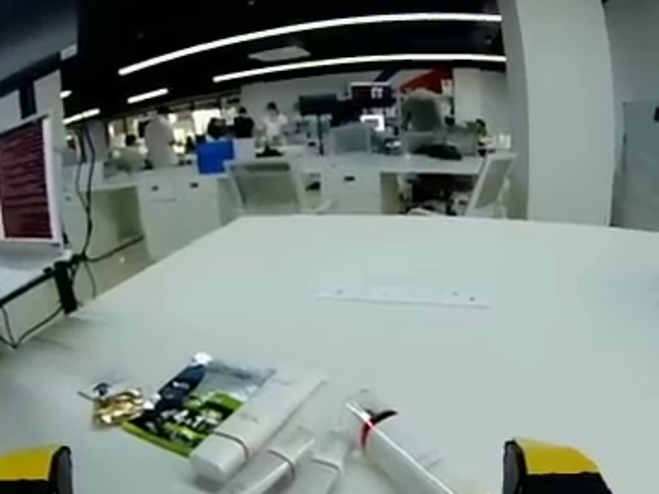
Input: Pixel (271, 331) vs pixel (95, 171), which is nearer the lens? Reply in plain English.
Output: In the comparison between pixel (271, 331) and pixel (95, 171), the closer to the camera is pixel (271, 331).
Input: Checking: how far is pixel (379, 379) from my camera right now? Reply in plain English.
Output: The range from the camera to pixel (379, 379) is 0.44 m.
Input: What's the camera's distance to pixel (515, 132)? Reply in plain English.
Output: The picture puts pixel (515, 132) at a depth of 2.77 m.
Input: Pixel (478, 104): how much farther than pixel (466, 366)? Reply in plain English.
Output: The range offset of pixel (478, 104) beyond pixel (466, 366) is 5.11 m.
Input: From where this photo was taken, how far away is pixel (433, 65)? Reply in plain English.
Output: The range from the camera to pixel (433, 65) is 5.47 m.
